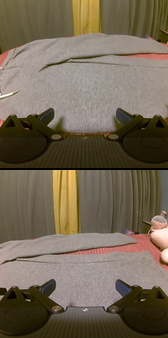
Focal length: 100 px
I need to know which is nearer the camera, the surface at <100, 116> or the surface at <73, 67>.
[A] the surface at <73, 67> [B] the surface at <100, 116>
Answer: B
How far away from the viewer does the surface at <10, 94> sit?
[A] 10.9 cm [B] 22.6 cm [C] 46.7 cm [D] 96.4 cm
Answer: B
Given 67 cm, is the surface at <42, 16> nearer the camera than that?
[A] Yes [B] No
Answer: B
Which sits closer to the camera, the surface at <89, 25> or the surface at <161, 80>, in this frame?
[A] the surface at <89, 25> [B] the surface at <161, 80>
Answer: B
Please tell me the depth of the surface at <154, 66> as seen from the camera.
[A] 29.6 cm [B] 15.9 cm
Answer: A
The surface at <73, 67> is how far from the surface at <89, 25>?
[A] 23.0 cm [B] 11.1 cm [C] 47.9 cm [D] 99.5 cm
Answer: D
What's the spatial distance between the surface at <10, 94> and the surface at <161, 80>?
[A] 47.9 cm [B] 25.7 cm
Answer: A
